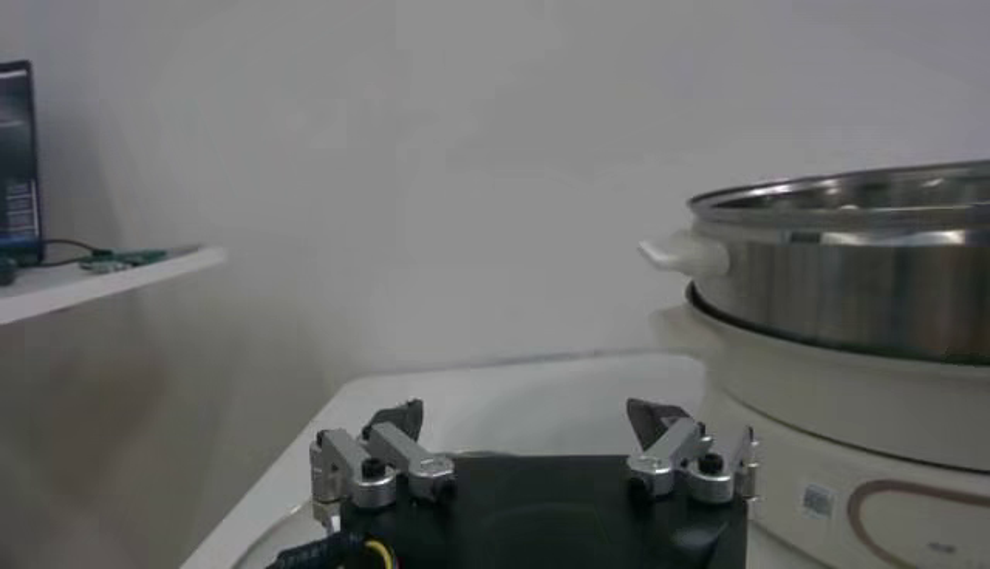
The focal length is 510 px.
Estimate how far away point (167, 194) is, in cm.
71.4
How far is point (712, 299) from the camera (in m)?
0.347
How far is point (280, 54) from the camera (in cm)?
65.9
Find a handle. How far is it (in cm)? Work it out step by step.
Location: (689, 254)
Edges: (642, 254), (727, 254)
Size in the image = 727 - 642 = 85 px
Real size ≈ 5.5 cm
Distance = focal length × real size / size in the image = 510 × 5.5 / 85 = 33.0 cm
